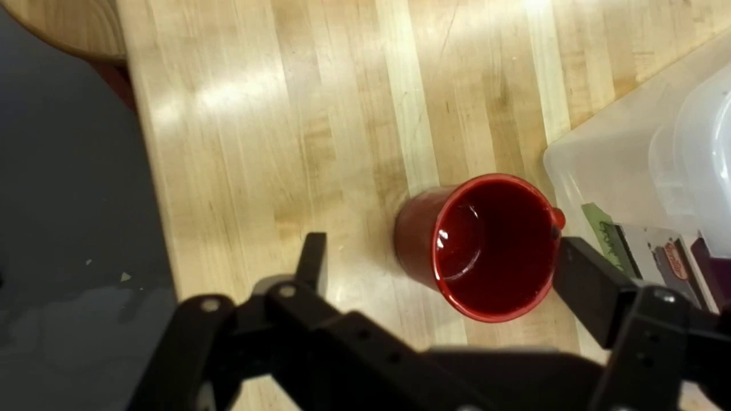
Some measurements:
how far apart the spot at pixel [514, 230] and the spot at pixel [582, 57]
1) 36.2 cm
2) 73.8 cm
3) 8.7 cm
4) 17.8 cm
4
Compute the depth of the spot at pixel [334, 284] in camera coordinates.
1) 56.2 cm
2) 16.9 cm
3) 30.8 cm
4) 102.5 cm
3
Can you tell if the spot at pixel [654, 319] is closer to the camera than the spot at pixel [437, 232]?
1) No
2) Yes
2
Which object, the spot at pixel [75, 314] or the spot at pixel [474, 313], has more distance to the camera?
1) the spot at pixel [75, 314]
2) the spot at pixel [474, 313]
1
Distance of the spot at pixel [582, 57] from the lens?
1) 53.7 cm
2) 24.7 cm
3) 36.4 cm
4) 16.7 cm
3
What depth does the camera see the spot at pixel [514, 230] at?
1) 17.8 cm
2) 10.4 cm
3) 30.5 cm
3
